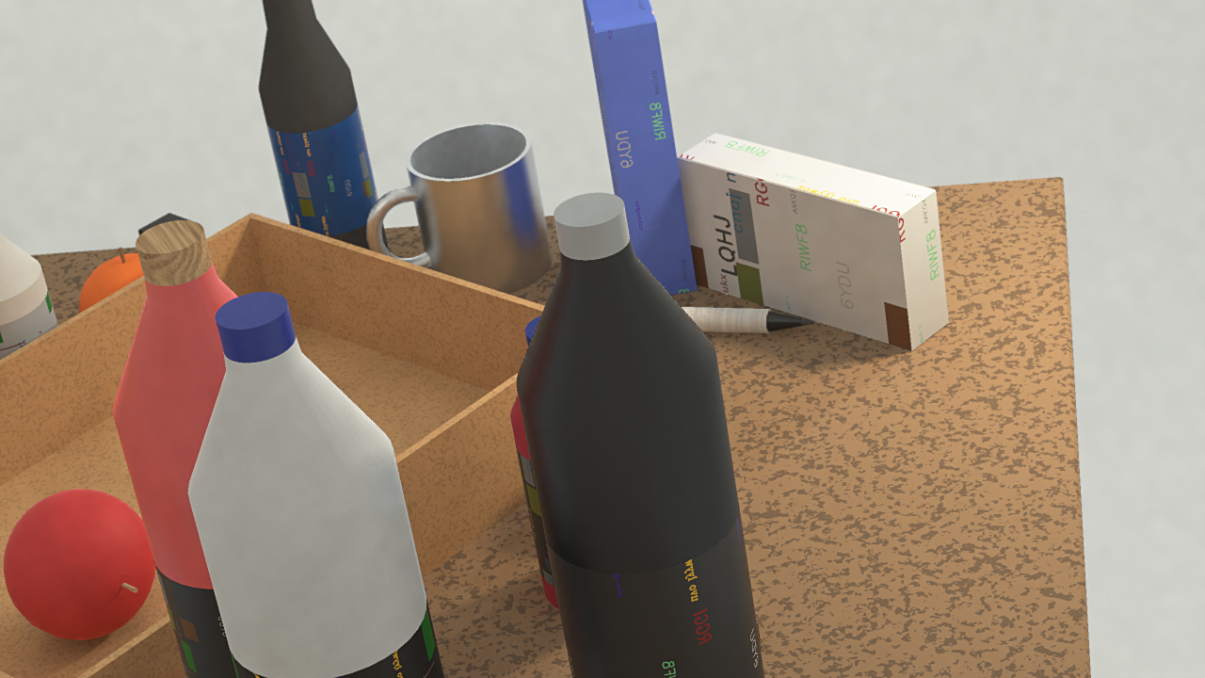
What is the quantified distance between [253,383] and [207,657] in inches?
7.52

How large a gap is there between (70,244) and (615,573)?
2.418 meters

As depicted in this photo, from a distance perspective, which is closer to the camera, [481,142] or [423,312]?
[423,312]

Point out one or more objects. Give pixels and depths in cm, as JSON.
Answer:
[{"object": "bottle", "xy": [634, 467], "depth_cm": 114.4}]

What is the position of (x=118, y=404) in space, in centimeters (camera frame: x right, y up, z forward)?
(-21.4, -2.9, 119.6)

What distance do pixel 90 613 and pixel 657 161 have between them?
0.456 m

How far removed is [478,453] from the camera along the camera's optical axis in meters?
1.478

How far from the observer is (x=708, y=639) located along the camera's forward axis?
1198 mm

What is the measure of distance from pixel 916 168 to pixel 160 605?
1970 mm

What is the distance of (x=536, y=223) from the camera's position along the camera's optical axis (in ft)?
5.670

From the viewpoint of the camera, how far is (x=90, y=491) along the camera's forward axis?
1446mm

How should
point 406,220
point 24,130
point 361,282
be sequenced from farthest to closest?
point 24,130 > point 406,220 > point 361,282

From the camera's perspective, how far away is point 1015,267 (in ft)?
5.455

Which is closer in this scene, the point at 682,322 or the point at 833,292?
the point at 682,322

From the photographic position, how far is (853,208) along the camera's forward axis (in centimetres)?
157.2

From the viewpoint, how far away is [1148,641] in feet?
8.024

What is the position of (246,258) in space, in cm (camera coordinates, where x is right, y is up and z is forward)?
(-22.6, 5.1, 171.7)

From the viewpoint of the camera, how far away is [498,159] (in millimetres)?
1764
